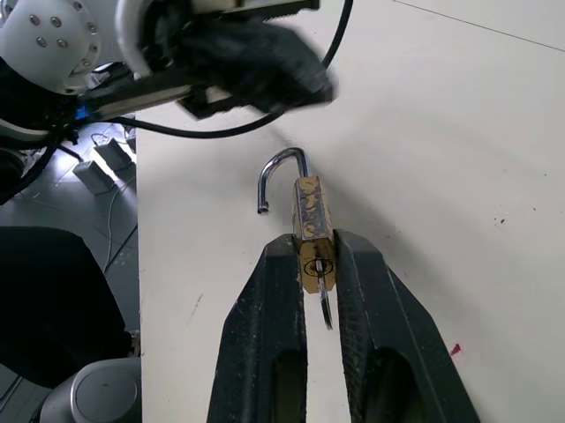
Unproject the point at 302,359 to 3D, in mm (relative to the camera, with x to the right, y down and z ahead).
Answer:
(4, 26, 61)

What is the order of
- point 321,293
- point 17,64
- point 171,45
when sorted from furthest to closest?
point 17,64 > point 171,45 > point 321,293

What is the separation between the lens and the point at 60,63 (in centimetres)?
19.5

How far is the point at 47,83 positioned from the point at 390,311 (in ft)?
0.751

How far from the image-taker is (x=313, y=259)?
9.5 cm

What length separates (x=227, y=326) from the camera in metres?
0.067

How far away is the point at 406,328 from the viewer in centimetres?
6.4

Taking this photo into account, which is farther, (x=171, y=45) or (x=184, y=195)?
(x=184, y=195)

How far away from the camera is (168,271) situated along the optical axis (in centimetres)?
25.2

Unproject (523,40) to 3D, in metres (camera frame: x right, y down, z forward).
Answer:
(0.212, -0.149, 0.298)

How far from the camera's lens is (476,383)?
0.486 feet

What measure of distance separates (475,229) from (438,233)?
0.065 feet

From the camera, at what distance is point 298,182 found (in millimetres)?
110

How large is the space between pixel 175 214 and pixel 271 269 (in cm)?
23.2

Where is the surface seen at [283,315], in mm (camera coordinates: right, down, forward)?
(1, 20, 65)

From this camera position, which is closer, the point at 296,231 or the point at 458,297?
the point at 296,231

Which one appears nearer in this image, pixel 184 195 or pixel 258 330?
pixel 258 330

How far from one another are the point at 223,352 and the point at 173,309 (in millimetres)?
181

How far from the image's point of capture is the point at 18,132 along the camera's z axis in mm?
215

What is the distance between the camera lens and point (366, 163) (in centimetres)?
25.9

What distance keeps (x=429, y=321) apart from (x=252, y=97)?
3.85 inches

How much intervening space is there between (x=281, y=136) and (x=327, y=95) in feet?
0.637

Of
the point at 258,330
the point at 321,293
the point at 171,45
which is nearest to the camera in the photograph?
the point at 258,330
